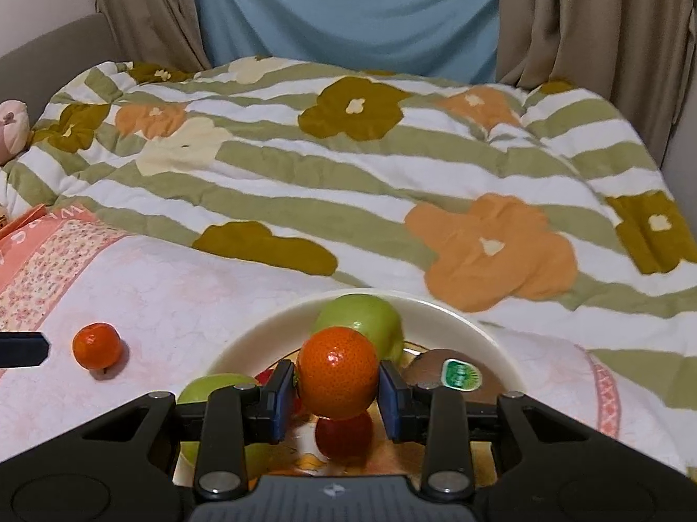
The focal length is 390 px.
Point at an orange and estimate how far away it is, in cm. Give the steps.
Location: (337, 362)
Edge pixels: (337, 326), (337, 419)
Span in pixels = 419 - 326 = 93 px
Actual span ~ 3.3 cm
Distance = focal length * actual span / span in pixels = 390 * 3.3 / 93 = 13.8 cm
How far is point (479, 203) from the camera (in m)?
0.619
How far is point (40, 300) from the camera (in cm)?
31.0
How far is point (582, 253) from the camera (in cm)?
51.1
